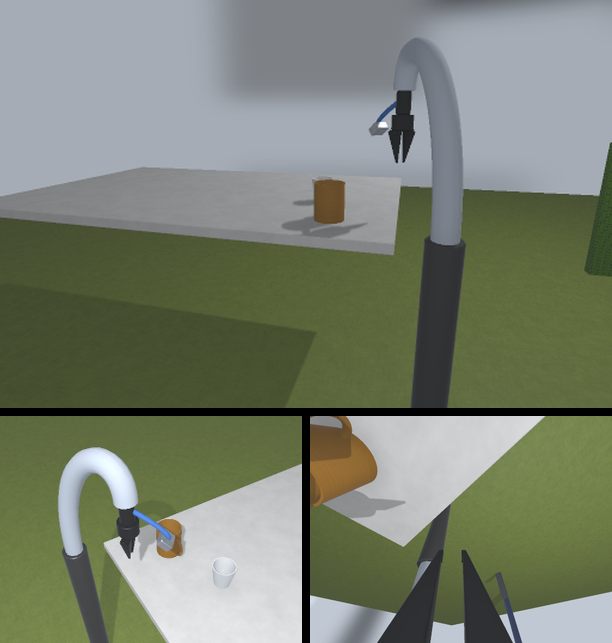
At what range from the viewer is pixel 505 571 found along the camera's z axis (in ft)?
6.32

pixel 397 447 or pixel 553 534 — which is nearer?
pixel 397 447

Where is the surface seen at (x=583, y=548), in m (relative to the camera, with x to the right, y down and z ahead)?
(1.754, 0.266, 1.525)

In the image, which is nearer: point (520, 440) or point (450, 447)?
point (450, 447)

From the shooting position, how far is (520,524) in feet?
4.13

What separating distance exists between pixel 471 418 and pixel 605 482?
5.025ft

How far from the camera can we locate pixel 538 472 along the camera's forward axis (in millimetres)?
913

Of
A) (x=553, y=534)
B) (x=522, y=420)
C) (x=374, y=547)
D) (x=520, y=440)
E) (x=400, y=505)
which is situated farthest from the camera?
(x=374, y=547)

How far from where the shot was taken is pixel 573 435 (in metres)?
0.76

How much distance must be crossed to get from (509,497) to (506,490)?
0.267 ft

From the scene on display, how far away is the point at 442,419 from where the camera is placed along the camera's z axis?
17.0 centimetres

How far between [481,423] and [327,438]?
0.22 m

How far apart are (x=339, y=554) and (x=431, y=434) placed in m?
2.34

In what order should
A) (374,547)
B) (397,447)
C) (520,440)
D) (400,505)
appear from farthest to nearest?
(374,547), (520,440), (400,505), (397,447)

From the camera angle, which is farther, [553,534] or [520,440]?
[553,534]

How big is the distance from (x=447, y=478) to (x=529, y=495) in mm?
1094

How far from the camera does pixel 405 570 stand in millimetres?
1895

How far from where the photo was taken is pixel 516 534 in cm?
136.0

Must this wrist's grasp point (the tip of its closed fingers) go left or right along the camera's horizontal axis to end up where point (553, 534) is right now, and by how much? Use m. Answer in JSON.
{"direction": "right", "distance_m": 1.192}

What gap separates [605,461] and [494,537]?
1.12 m

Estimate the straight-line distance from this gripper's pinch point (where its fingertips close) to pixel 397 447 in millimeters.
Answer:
214

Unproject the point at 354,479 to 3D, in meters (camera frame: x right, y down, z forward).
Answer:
(-0.170, -0.080, 0.170)

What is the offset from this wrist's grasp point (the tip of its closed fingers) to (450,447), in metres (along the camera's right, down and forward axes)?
(-0.009, -0.174, 0.067)

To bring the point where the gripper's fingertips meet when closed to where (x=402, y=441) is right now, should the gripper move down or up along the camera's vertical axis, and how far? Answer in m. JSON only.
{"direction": "up", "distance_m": 0.180}

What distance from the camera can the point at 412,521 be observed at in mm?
295

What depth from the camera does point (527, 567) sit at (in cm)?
183.0

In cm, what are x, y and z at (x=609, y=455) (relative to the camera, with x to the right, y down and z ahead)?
(117.2, -58.2, 83.7)
